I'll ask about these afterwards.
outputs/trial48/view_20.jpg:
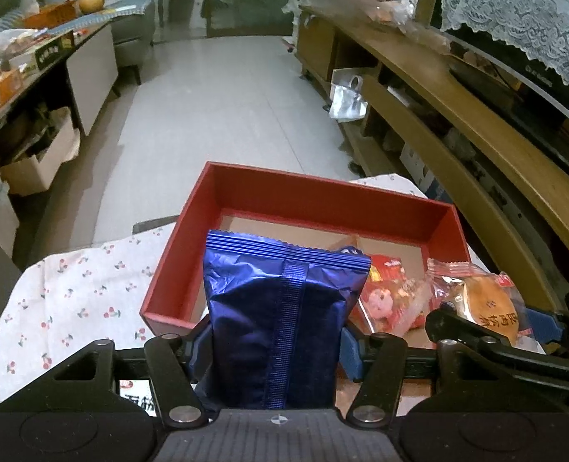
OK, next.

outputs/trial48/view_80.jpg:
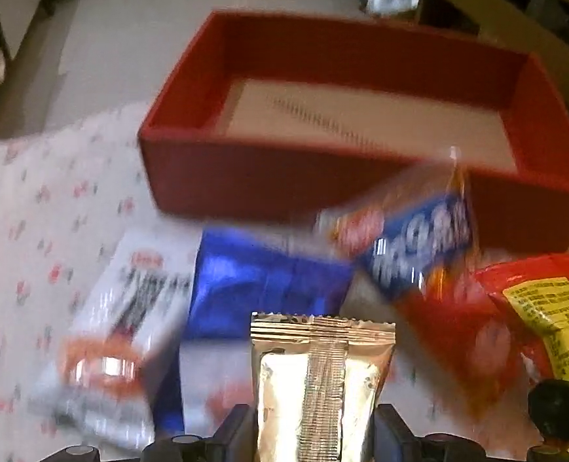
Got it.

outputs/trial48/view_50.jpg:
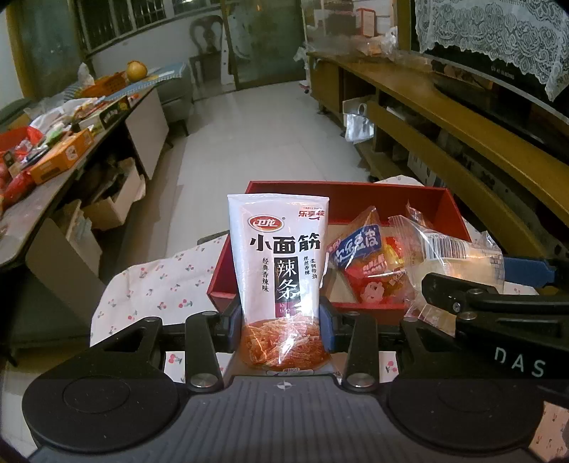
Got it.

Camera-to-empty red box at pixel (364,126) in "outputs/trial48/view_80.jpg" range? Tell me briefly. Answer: 39.1 cm or so.
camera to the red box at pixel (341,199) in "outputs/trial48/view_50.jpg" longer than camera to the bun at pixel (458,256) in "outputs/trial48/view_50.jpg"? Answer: Yes
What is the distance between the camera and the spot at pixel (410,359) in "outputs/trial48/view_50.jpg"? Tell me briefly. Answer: Depth: 6.9 cm.
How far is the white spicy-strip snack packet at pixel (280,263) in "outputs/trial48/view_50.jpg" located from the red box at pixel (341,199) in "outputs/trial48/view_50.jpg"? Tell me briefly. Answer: Just about 23.6 cm.
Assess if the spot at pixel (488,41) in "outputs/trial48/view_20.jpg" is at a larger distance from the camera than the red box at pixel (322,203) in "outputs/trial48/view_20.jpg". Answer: Yes
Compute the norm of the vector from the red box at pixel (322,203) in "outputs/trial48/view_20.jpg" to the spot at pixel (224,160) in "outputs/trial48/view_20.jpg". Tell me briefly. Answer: Just about 63.9 cm.
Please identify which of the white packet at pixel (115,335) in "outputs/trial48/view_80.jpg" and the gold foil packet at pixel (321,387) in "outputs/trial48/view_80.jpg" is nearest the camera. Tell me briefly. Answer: The gold foil packet is in front.
